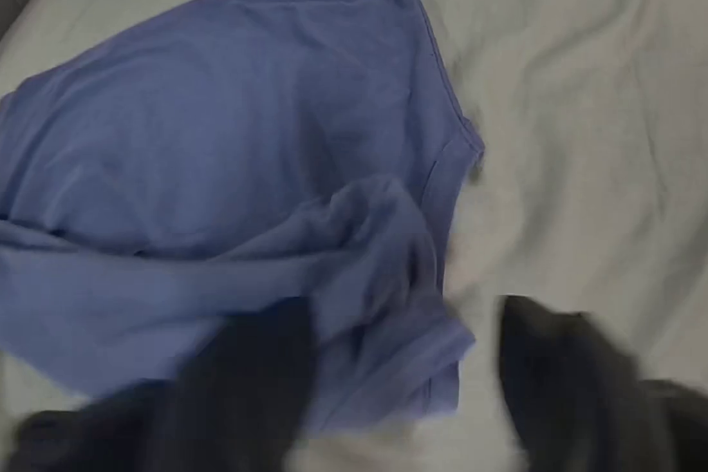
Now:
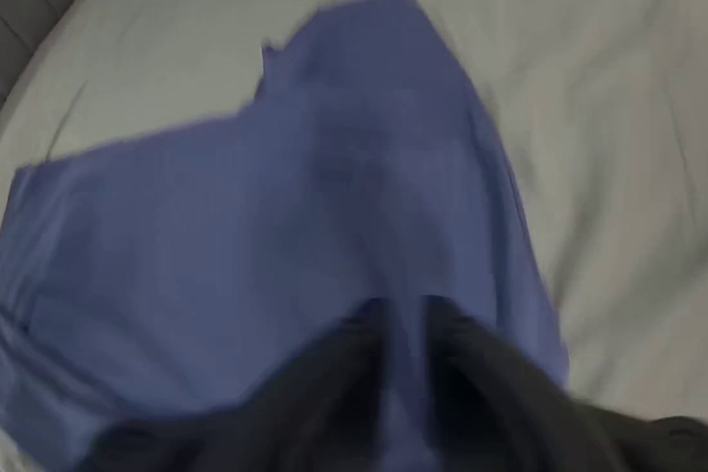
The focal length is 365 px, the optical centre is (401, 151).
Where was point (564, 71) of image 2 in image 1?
[522, 51]
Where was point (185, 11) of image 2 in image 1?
out of view
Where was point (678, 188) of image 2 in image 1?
[646, 183]
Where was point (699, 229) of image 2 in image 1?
[669, 230]
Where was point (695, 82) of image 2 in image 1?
[668, 67]
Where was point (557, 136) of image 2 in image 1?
[509, 123]
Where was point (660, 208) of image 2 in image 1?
[625, 205]
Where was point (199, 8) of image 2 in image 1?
out of view
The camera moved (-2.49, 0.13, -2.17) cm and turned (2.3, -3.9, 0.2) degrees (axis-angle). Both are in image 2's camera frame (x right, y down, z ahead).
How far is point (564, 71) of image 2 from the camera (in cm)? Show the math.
Same point in image 1: (522, 51)
Lens distortion: too large to triangulate
Estimated depth: about 25.9 cm
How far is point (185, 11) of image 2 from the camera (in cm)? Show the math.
Same point in image 1: out of view, so can't triangulate
Estimated depth: about 43.0 cm
